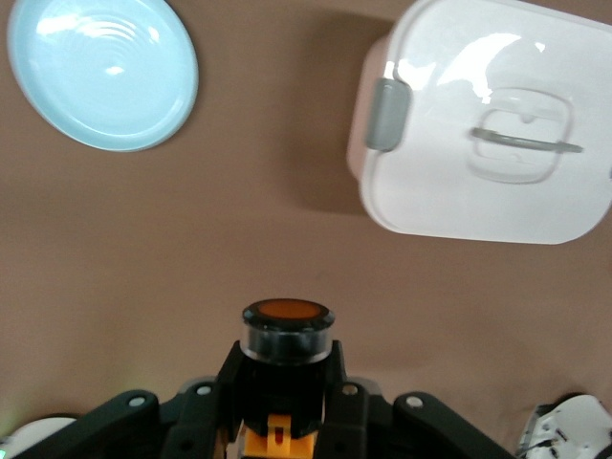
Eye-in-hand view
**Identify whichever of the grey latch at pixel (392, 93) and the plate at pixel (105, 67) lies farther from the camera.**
the plate

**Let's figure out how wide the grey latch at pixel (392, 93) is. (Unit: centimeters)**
3.4 cm

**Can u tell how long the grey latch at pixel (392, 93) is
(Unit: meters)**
0.063 m

